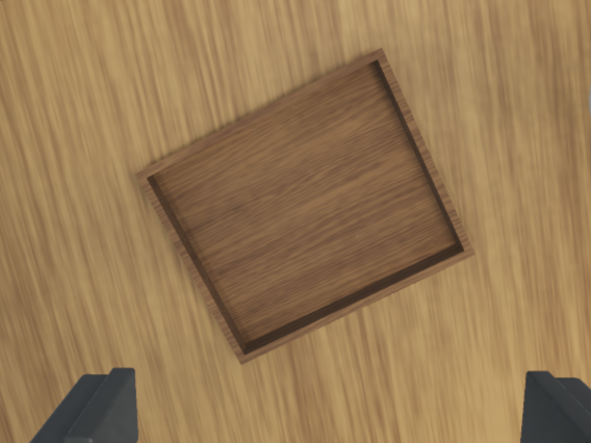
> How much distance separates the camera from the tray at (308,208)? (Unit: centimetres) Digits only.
45.4
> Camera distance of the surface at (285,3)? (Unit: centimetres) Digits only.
42.7
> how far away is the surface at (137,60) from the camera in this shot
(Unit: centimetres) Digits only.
43.2
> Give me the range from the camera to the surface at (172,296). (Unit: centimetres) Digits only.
46.9
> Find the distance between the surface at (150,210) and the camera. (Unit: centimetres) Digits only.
45.4
